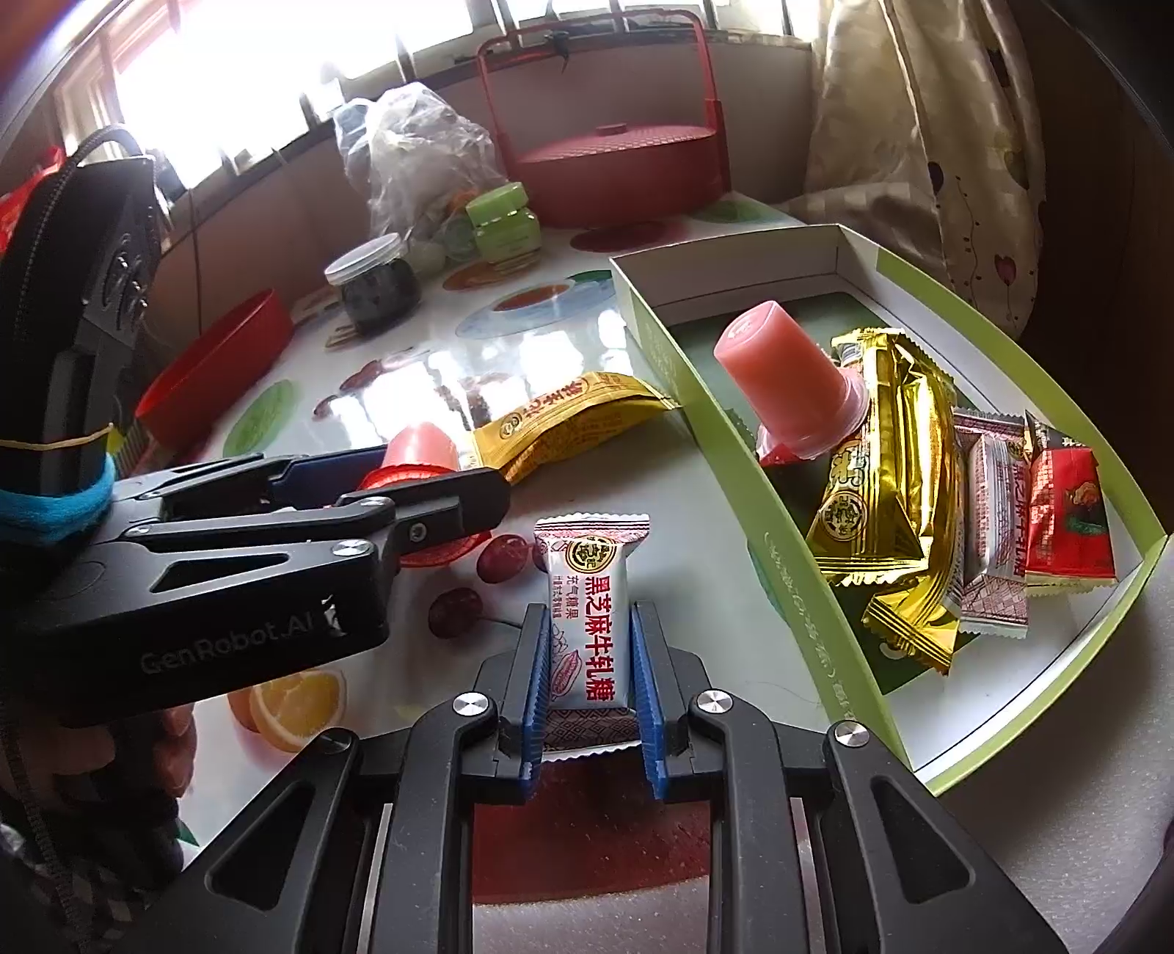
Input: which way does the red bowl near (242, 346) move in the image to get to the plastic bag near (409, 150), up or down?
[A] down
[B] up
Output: [B]
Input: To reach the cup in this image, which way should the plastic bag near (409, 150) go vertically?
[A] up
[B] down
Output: [B]
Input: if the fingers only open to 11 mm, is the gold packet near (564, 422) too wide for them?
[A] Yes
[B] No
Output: [A]
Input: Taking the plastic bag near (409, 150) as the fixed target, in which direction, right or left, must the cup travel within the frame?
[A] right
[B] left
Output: [B]
